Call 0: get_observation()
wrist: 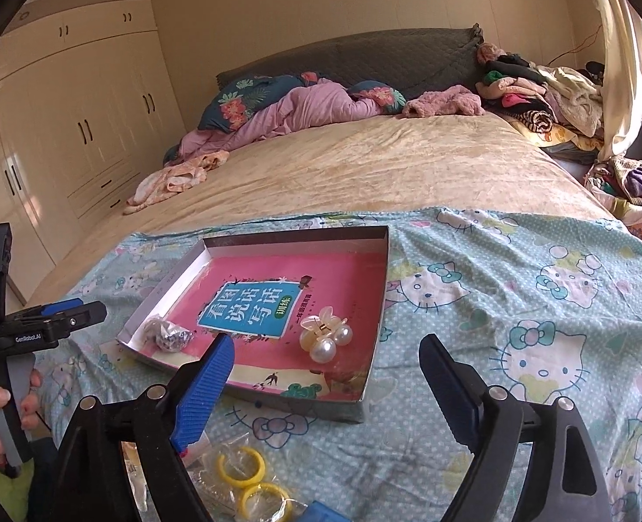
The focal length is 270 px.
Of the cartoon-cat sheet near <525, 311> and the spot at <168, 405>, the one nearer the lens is the spot at <168, 405>.
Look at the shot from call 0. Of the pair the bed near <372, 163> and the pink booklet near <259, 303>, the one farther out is the bed.
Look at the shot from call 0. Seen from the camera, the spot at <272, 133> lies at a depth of 1380 mm.
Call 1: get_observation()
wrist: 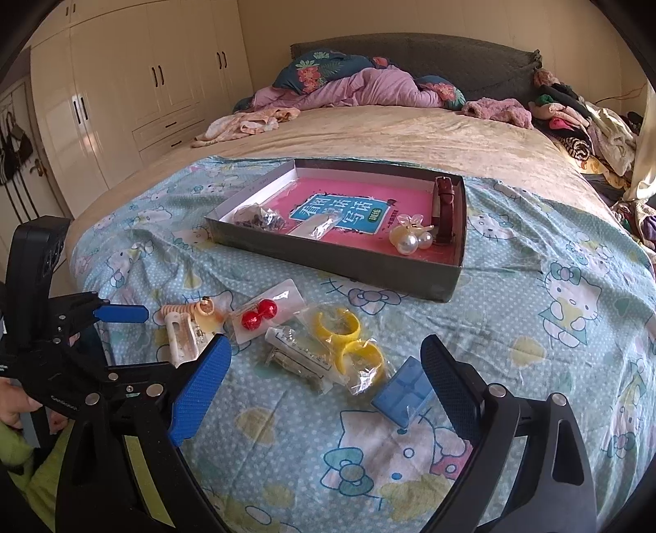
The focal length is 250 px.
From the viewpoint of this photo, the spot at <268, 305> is 207 mm away.
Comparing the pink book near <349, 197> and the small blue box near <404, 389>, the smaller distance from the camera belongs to the small blue box.
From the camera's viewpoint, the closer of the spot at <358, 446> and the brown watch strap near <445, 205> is the spot at <358, 446>.
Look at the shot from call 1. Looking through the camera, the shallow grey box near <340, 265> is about 235 mm away.
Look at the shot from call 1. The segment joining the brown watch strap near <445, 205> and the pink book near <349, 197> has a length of 169 mm.
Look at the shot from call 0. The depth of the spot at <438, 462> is 132 mm.
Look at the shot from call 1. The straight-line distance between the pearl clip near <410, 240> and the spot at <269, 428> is 209 mm.
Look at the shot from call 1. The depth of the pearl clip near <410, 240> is 241 mm.
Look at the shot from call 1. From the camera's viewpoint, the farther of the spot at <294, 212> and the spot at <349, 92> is the spot at <349, 92>.
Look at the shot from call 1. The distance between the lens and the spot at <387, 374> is 168 mm.
